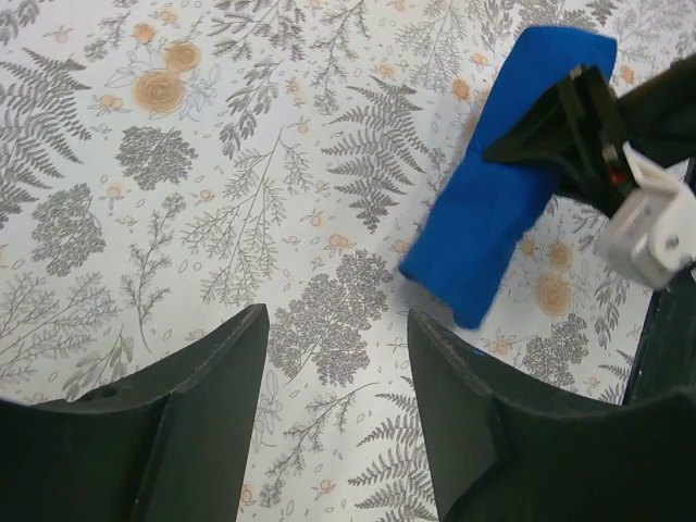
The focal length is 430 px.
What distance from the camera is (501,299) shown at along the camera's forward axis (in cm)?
40.5

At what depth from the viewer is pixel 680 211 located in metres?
0.214

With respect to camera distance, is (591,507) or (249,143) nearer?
(591,507)

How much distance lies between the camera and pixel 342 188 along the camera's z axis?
0.389 m

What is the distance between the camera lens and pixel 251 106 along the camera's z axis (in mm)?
384

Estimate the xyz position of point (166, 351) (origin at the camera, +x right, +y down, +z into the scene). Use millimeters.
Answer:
(-135, 68, 334)

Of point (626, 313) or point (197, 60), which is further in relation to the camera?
point (626, 313)

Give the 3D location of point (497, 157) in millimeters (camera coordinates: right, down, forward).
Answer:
(126, -86, 339)

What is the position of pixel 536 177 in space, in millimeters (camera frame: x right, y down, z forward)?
(149, -66, 321)

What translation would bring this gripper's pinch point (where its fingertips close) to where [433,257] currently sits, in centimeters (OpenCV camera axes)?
(7.3, -2.4, 17.8)

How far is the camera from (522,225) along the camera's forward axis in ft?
1.064

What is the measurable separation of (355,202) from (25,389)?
29.7cm

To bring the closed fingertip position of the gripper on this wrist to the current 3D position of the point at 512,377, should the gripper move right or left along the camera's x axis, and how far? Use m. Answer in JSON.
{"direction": "right", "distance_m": 0.036}

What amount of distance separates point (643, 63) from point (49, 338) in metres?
0.674

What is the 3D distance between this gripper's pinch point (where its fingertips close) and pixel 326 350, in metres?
0.219

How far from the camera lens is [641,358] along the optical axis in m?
0.430

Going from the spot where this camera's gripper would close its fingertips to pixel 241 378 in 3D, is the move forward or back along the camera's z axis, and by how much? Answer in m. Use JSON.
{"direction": "back", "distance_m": 0.034}

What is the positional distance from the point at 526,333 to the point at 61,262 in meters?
0.407

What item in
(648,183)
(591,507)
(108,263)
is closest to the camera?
(591,507)

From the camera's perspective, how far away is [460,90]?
0.436 meters

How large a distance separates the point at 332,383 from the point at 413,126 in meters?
0.254

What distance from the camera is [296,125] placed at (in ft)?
1.279

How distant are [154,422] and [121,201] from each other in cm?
33.0

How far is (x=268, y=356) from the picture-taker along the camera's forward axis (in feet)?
1.147

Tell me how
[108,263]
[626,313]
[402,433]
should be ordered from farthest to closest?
[626,313], [402,433], [108,263]

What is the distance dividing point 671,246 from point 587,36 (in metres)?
0.209

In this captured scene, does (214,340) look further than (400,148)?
No
